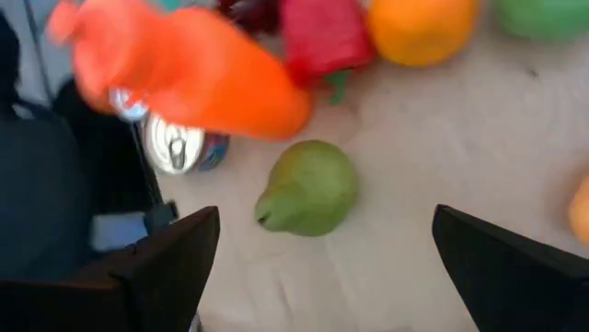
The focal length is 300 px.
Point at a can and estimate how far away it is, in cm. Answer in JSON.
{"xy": [175, 147], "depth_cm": 29.8}
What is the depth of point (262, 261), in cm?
29.1
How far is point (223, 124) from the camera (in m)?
0.198
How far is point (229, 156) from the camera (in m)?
0.308
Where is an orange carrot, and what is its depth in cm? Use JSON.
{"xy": [184, 75], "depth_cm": 15.8}
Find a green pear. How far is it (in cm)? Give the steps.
Pixel: (308, 187)
Endpoints: (292, 232), (332, 144)
Size in the image = sqrt((332 - 292)**2 + (232 - 144)**2) = 97 px
Real size ~ 6.9 cm
Depth = focal length * real size / size in the image = 300 * 6.9 / 97 = 21.3 cm
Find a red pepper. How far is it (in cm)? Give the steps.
Pixel: (321, 33)
Endpoints: (285, 44), (363, 22)
Size in the image = sqrt((363 - 285)**2 + (44 - 22)**2) = 81 px
Real size ~ 5.5 cm
Depth = focal length * real size / size in the image = 300 * 5.5 / 81 = 20.4 cm
